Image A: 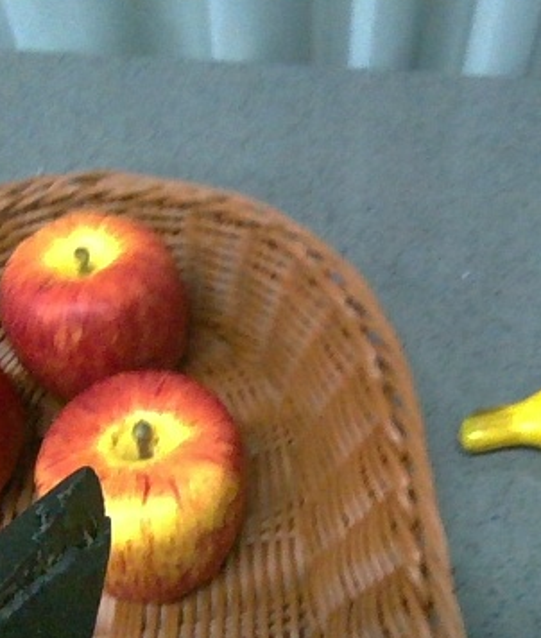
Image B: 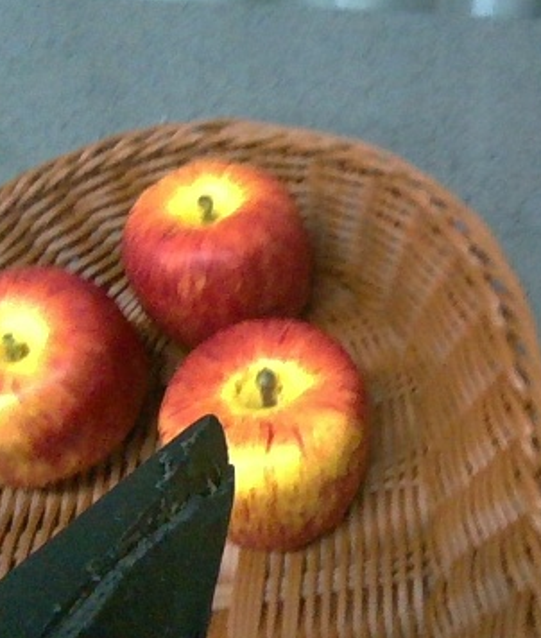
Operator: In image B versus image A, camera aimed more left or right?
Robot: Left
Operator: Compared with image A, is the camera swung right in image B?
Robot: No
